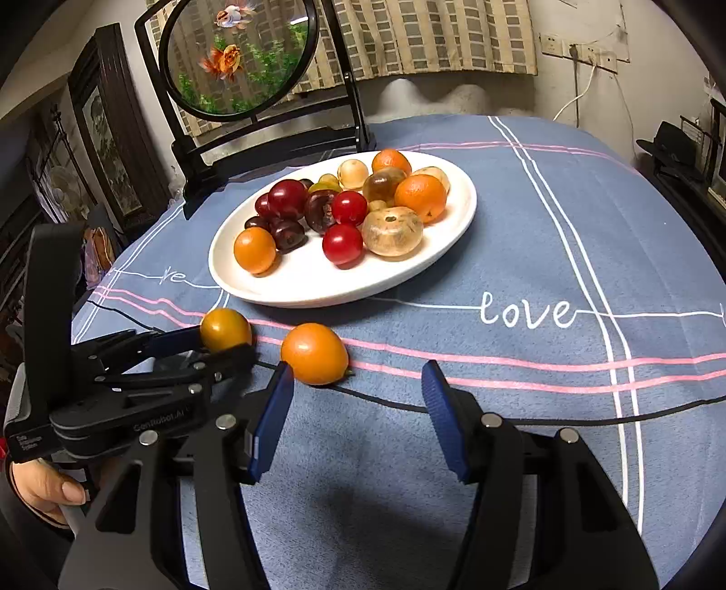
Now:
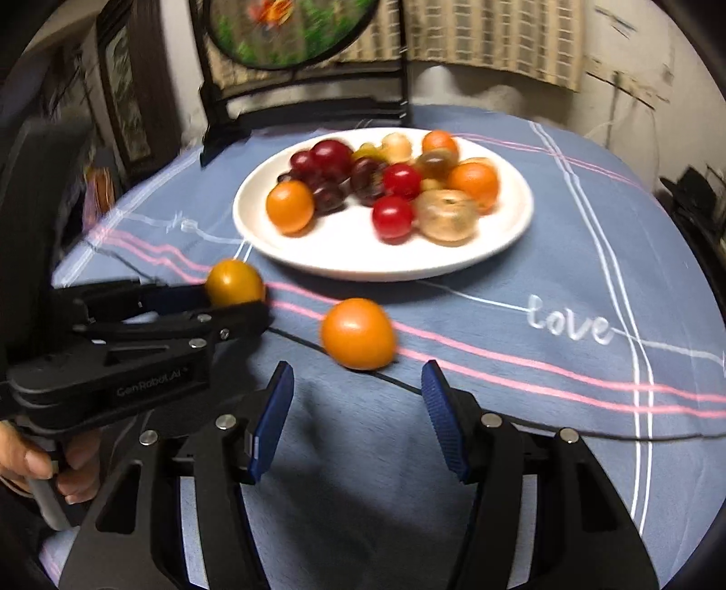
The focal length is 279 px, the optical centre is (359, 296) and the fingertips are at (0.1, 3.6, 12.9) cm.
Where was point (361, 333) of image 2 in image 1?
[313, 352]
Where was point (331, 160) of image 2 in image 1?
[286, 200]
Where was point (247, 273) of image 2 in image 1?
[232, 318]
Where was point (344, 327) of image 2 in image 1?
[298, 350]
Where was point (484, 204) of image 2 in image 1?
[431, 213]
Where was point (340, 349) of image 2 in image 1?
[298, 369]
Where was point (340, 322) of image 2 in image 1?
[295, 345]
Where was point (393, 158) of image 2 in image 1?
[348, 185]
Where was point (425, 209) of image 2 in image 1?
[369, 231]
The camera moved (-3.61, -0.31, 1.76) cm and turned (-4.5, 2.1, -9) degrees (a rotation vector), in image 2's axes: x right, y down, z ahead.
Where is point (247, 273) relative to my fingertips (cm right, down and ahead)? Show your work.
Same point in image 1: (232, 318)
Lens distortion: too large to triangulate
Depth by eye: about 15.3 cm
Right of the camera: about -6.5 cm
Down from the camera: about -1.3 cm
Offset = (right, down, depth) - fingertips = (-6.5, -1.3, 15.3) - (0.1, 3.6, 12.9) = (-6.6, -4.9, 2.4) cm
Between the fingers? no
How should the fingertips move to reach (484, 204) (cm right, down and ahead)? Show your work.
Same point in image 1: (431, 213)
Lens distortion: too large to triangulate
Depth by eye: about 19.6 cm
Right of the camera: about 9.9 cm
Down from the camera: about -7.2 cm
Offset = (right, down, depth) - fingertips = (9.9, -7.2, 19.6) - (0.1, 3.6, 12.9) = (9.8, -10.8, 6.7) cm
Between the fingers? no
